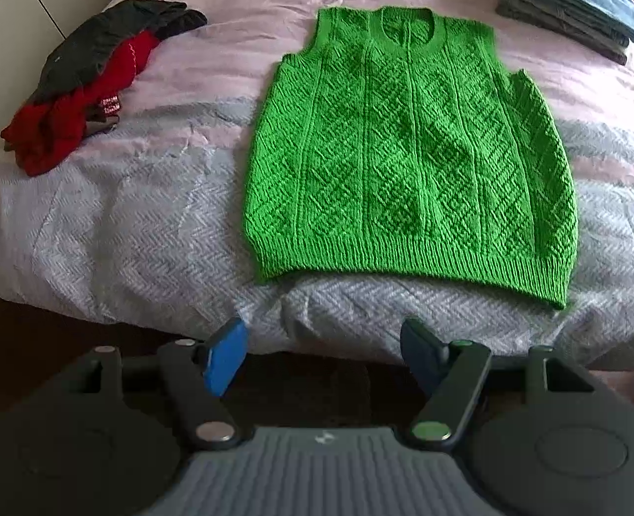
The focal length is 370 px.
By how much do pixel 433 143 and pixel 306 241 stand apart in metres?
0.21

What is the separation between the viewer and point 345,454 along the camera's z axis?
5.8cm

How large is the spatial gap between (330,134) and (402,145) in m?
0.09

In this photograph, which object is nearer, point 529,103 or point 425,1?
point 529,103

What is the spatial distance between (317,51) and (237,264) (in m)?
0.38

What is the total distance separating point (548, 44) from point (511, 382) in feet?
2.38

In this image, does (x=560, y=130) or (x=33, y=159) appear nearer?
(x=560, y=130)

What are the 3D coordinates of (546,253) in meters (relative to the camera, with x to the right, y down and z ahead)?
(0.250, -0.002, 0.351)

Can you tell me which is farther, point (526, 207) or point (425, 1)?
point (425, 1)

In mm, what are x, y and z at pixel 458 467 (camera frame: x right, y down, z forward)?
(24, 36, 53)

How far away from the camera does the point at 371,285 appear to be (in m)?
0.35

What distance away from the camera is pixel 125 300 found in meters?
0.40

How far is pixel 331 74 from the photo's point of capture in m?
0.51

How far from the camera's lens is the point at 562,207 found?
0.37 metres

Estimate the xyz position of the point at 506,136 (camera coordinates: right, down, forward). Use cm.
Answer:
(25.7, -16.3, 44.0)

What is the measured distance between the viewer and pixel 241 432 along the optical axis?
0.207 feet

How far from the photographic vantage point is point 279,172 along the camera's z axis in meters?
0.43

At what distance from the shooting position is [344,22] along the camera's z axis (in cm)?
56.6

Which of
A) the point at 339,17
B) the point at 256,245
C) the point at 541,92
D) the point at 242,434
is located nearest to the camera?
the point at 242,434

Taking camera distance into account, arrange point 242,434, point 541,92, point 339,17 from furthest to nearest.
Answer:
point 339,17
point 541,92
point 242,434

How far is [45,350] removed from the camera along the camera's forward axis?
3.495 feet

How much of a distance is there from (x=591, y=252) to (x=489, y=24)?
489 mm

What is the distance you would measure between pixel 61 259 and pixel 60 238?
0.04m
